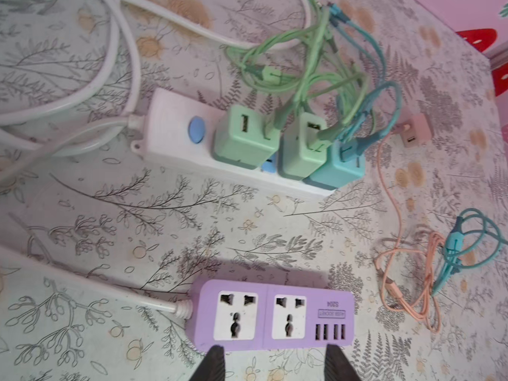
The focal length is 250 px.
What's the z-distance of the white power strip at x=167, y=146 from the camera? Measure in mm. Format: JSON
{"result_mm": 195}
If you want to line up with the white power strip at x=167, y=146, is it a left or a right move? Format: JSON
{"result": "left"}
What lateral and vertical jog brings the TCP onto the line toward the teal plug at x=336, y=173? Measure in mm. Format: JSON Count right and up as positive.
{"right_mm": 51, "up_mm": 14}
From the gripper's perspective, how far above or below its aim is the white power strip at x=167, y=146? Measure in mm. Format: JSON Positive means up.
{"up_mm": 41}
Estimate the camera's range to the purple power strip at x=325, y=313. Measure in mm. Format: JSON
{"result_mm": 241}
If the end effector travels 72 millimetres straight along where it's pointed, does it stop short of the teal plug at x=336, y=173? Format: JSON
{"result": true}
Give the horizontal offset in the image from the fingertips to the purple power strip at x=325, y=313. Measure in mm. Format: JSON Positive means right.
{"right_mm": 46}
